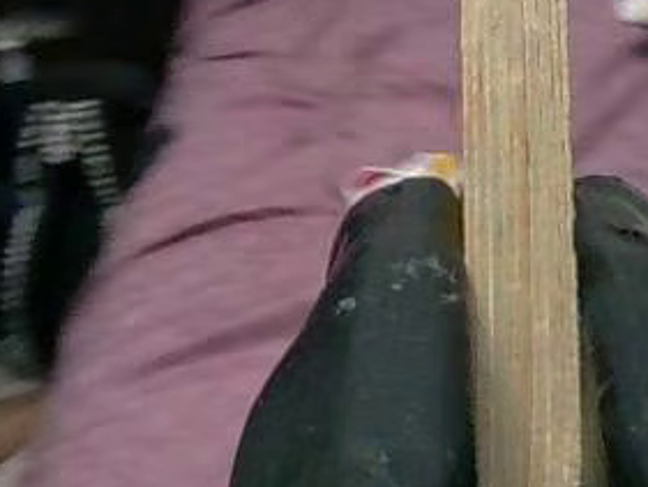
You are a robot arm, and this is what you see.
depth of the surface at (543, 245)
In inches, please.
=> approximately 2.8 in
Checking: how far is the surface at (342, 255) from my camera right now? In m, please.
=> approximately 0.085 m
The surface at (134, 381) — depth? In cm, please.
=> approximately 57.9 cm
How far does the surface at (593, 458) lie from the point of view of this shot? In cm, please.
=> approximately 6.4 cm
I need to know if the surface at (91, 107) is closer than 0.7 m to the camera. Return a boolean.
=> false
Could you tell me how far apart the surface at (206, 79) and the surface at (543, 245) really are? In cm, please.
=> approximately 81.5 cm
